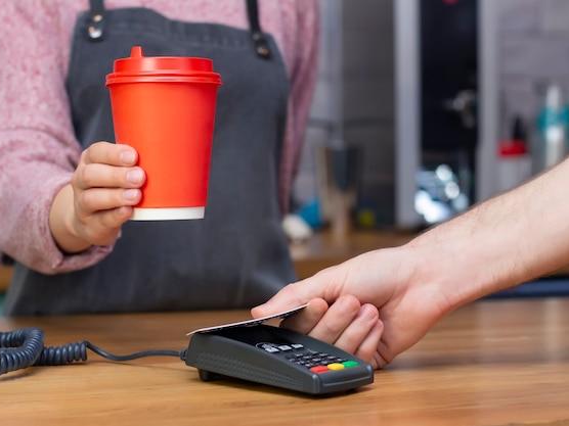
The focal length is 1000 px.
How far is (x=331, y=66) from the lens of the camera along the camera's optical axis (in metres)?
2.95

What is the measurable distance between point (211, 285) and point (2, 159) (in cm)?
35

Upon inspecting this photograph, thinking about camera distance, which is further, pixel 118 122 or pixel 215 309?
pixel 215 309

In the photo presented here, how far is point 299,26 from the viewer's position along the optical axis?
1569 mm

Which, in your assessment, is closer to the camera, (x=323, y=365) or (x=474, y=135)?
(x=323, y=365)

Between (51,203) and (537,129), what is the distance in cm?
194

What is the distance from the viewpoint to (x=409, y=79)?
2471mm

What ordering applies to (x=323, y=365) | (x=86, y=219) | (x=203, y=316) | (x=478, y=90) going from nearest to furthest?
(x=323, y=365) < (x=86, y=219) < (x=203, y=316) < (x=478, y=90)

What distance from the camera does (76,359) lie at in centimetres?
94

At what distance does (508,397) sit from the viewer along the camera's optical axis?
2.61 ft

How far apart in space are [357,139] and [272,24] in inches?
53.3

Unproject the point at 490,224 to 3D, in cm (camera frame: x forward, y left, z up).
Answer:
(95, -19, -1)

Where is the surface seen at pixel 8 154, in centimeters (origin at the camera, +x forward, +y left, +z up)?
(122, 34, 7)

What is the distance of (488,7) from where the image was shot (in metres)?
2.48

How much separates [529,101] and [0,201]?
216cm

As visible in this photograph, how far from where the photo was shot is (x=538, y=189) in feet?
3.05

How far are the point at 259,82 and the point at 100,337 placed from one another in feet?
1.63

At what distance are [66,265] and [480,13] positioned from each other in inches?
62.8

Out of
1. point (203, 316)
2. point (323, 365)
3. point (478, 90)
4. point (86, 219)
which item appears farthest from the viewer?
point (478, 90)

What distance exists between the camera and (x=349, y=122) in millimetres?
2856

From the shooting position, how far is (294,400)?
31.1 inches

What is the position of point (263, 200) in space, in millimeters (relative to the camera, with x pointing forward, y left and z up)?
(1456, 31, 18)

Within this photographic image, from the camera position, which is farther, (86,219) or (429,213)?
(429,213)
